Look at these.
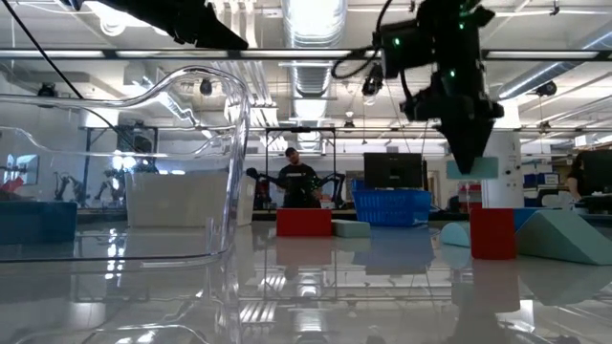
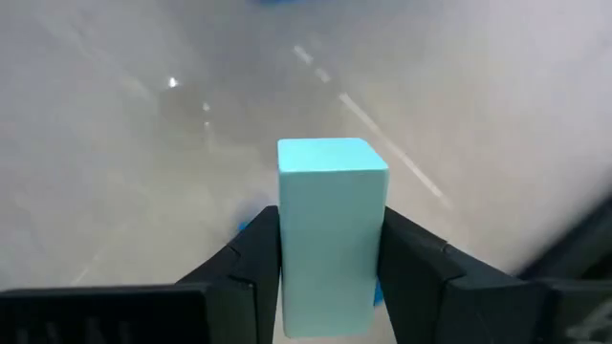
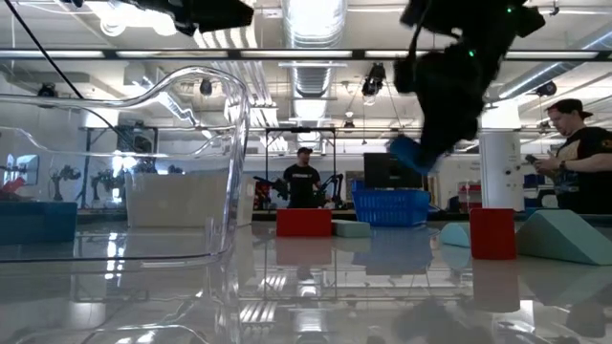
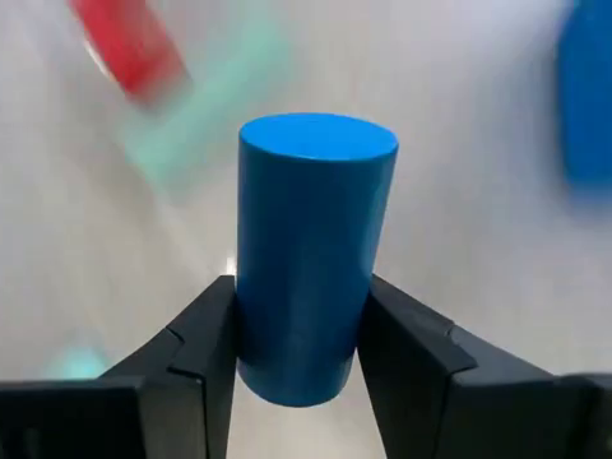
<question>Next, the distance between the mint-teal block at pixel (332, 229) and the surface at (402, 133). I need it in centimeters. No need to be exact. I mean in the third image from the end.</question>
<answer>13 cm.</answer>
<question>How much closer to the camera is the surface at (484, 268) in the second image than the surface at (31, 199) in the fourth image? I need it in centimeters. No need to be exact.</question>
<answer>13 cm.</answer>
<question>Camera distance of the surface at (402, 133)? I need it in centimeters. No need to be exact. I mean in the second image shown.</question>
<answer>20 cm.</answer>
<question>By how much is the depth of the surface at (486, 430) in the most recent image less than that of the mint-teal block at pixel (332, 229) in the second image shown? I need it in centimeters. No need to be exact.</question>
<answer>3 cm.</answer>
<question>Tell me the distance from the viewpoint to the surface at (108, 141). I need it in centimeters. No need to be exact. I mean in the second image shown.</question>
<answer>17 cm.</answer>
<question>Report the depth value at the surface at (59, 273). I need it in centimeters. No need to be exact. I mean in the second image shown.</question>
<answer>19 cm.</answer>
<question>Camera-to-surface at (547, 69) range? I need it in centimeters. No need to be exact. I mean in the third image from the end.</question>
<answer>21 cm.</answer>
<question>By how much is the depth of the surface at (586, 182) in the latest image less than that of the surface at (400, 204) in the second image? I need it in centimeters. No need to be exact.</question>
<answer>4 cm.</answer>
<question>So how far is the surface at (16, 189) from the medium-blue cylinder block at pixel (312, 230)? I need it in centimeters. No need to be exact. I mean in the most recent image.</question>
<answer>20 cm.</answer>
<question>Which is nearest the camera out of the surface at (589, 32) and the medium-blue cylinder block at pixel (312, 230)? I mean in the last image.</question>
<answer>The medium-blue cylinder block at pixel (312, 230).</answer>
